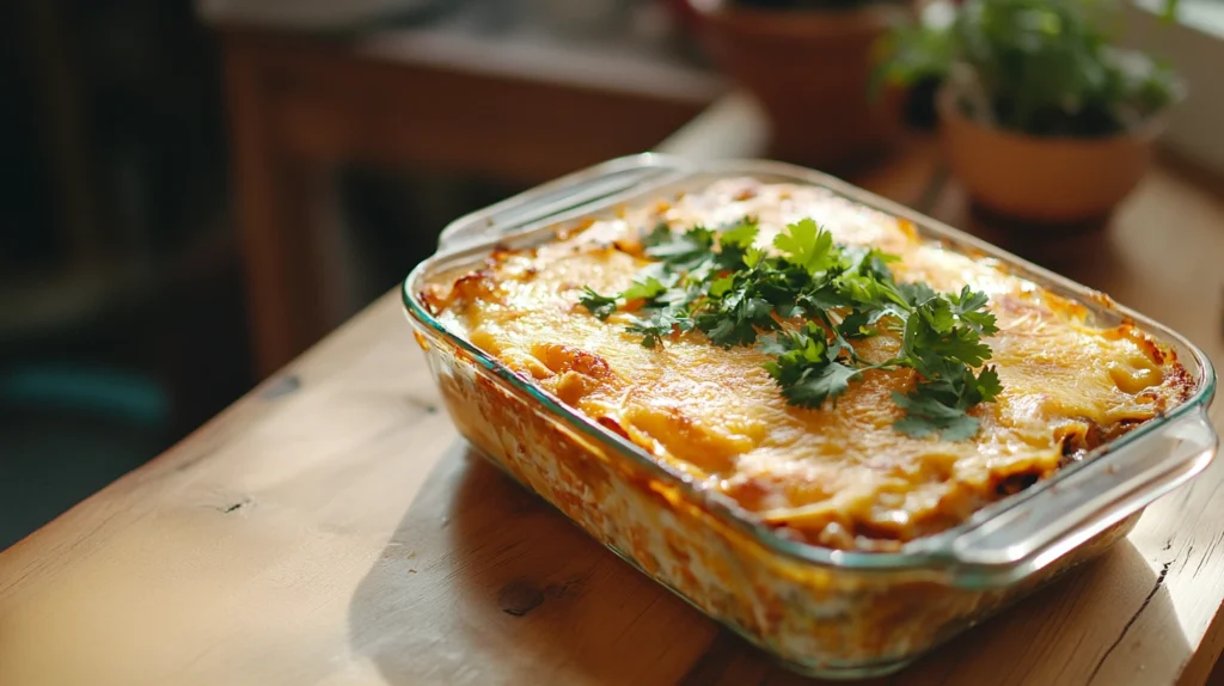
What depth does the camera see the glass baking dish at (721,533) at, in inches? Approx. 25.0 inches
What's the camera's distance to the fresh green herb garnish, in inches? Approx. 29.8 inches
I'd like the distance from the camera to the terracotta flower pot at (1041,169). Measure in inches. Approx. 38.6 inches
